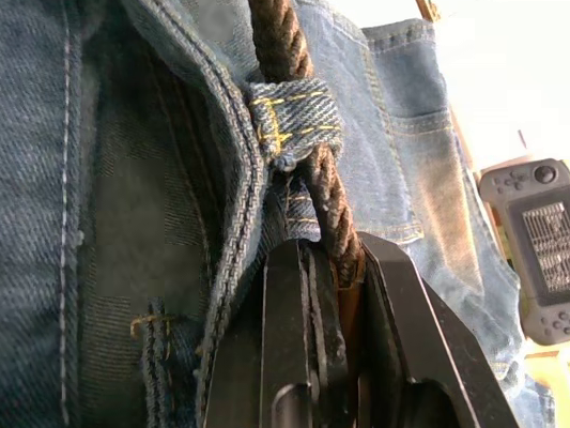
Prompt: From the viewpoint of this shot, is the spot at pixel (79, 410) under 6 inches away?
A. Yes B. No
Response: A

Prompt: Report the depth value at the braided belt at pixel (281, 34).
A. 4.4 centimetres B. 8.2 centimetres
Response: B

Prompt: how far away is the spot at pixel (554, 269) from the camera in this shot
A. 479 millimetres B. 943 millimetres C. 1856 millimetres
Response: A

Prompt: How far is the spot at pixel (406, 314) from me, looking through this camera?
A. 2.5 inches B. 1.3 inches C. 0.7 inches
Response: A

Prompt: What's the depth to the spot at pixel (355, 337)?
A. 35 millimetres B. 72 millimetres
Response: B

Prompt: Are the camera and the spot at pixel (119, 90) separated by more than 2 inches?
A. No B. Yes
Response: B

